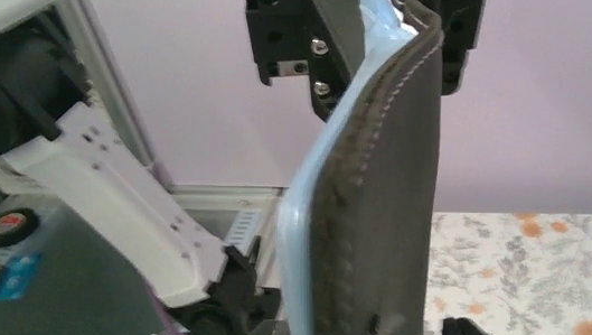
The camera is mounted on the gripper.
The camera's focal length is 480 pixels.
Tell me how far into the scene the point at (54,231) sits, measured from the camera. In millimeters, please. 842mm
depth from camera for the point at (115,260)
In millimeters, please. 754mm
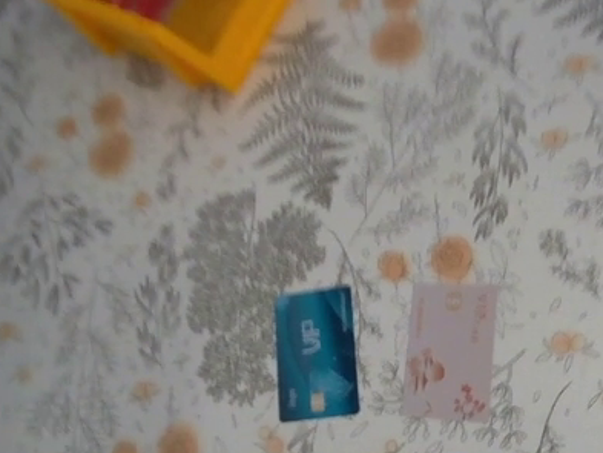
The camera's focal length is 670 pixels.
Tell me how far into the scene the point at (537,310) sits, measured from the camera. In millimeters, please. 392mm
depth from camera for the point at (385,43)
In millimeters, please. 500mm
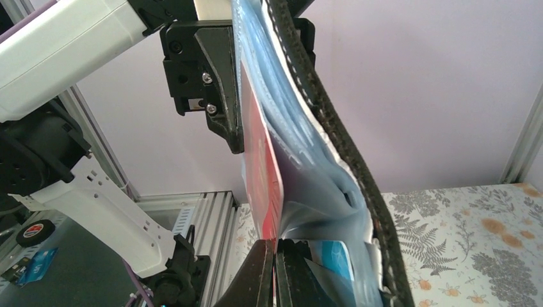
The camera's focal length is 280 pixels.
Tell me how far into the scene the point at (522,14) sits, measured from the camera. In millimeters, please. 493mm
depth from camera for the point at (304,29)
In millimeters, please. 187mm
